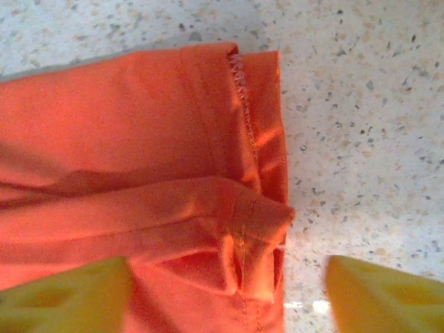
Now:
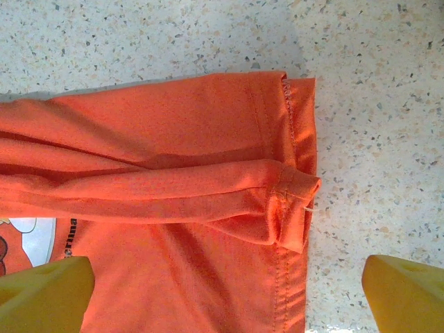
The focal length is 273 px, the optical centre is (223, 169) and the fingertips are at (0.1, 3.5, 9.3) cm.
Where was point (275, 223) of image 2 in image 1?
[234, 268]
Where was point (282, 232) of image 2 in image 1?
[245, 282]
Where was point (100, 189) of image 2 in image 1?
out of view
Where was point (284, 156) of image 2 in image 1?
[242, 167]
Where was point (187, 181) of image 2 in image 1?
[111, 211]
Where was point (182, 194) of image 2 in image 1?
[105, 230]
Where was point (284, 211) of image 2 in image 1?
[244, 256]
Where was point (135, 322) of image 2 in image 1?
out of view
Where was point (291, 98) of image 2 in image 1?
[246, 82]
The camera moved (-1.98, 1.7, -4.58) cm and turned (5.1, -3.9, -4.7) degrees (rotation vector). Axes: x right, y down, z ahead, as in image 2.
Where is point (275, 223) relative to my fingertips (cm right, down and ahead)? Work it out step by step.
In image 1: (234, 268)
Lens distortion: small
Without the rotation = (234, 268) rotated by (-5.1, 3.9, 4.7) degrees = (244, 298)
Shift in y = 298 − 223 = 75 px
Pixels from centre = 298 − 169 = 129 px
Depth = (focal length × move down − pixels from centre × move ahead) ÷ shift = (273 × 1.7 − 129 × (-4.58)) ÷ 75 = (464.1 − (-590.82)) ÷ 75 = 1054.92 ÷ 75 = 14.1 cm
Right of the camera = (x − centre x) × depth ÷ focal length = (275 − 223) × 14.1 ÷ 273 = 2.7 cm
Down from the camera = (y − centre y) × depth ÷ focal length = (223 − 169) × 14.1 ÷ 273 = 2.8 cm
From the fingertips = (right, down, depth) − fingertips = (2.7, 2.8, 14.1) − (0.1, 3.5, 9.3) = (2.6, -0.7, 4.8) cm
Between the fingers? no
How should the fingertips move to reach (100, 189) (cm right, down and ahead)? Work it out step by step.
In image 1: out of view, so can't triangulate
Depth by eye ≈ 16.7 cm
Right of the camera = (x − centre x) × depth ÷ focal length = (100 − 223) × 16.7 ÷ 273 = -7.5 cm
Down from the camera = (y − centre y) × depth ÷ focal length = (189 − 169) × 16.7 ÷ 273 = 1.2 cm
From the fingertips = (right, down, depth) − fingertips = (-7.5, 1.2, 16.7) − (0.1, 3.5, 9.3) = (-7.6, -2.3, 7.4) cm
Between the fingers? no
